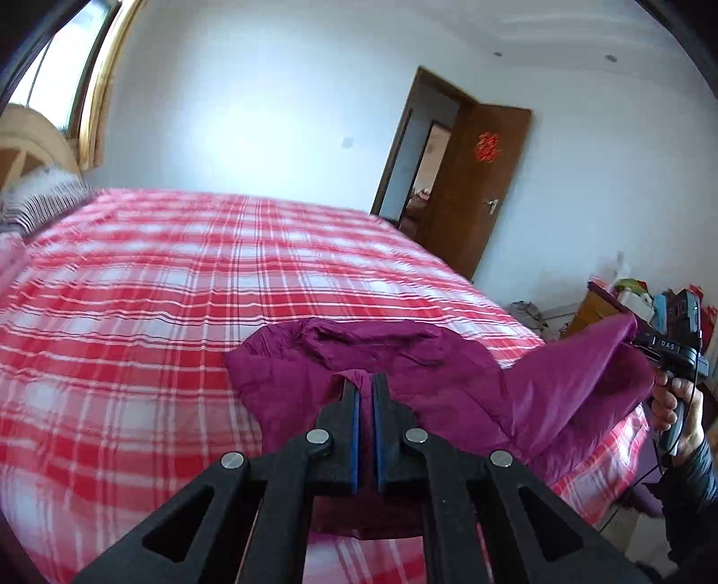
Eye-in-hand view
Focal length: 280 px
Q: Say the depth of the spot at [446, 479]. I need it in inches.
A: 2.5 in
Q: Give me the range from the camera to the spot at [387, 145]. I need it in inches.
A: 89.3 in
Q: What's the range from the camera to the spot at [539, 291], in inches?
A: 79.5 in
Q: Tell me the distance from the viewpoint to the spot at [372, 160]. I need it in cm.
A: 231.5 cm
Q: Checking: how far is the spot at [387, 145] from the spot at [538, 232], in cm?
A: 158.8 cm
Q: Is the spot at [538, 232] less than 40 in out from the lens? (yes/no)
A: no
